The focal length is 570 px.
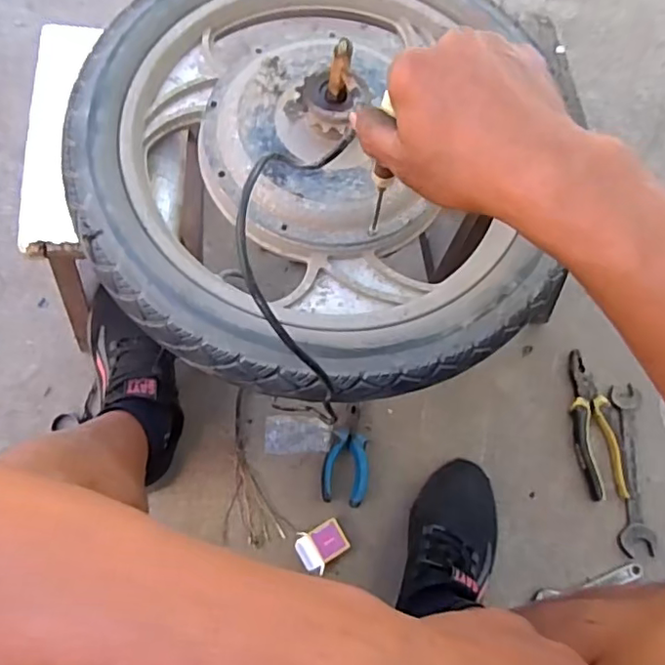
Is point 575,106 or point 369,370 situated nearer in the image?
point 369,370

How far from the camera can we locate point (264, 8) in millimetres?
549

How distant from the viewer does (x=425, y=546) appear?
645 millimetres

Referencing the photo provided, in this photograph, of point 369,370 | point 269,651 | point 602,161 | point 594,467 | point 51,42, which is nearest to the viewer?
point 269,651

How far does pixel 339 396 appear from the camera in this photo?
438mm

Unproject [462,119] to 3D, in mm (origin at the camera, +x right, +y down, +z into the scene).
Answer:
(65, -107, 288)

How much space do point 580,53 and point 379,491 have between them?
0.781 m

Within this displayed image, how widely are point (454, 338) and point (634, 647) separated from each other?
0.231 meters

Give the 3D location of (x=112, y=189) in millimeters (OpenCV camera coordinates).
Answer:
(-183, -119, 460)

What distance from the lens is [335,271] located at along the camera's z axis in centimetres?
48.6

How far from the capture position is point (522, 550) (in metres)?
0.725

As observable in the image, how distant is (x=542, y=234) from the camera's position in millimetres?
271

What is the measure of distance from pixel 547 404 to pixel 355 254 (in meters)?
0.439

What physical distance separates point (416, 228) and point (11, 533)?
0.403m

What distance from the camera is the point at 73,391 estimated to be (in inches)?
28.76

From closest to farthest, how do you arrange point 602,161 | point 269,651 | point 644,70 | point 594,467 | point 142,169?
point 269,651 < point 602,161 < point 142,169 < point 594,467 < point 644,70

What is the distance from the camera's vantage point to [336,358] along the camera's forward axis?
0.432 m

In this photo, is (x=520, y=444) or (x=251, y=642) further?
(x=520, y=444)

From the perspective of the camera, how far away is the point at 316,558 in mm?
686

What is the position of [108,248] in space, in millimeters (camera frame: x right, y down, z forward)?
(-178, -67, 440)

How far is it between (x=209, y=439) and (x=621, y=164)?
1.913 feet

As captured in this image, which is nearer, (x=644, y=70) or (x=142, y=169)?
(x=142, y=169)

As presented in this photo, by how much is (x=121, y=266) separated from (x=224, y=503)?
0.377 metres
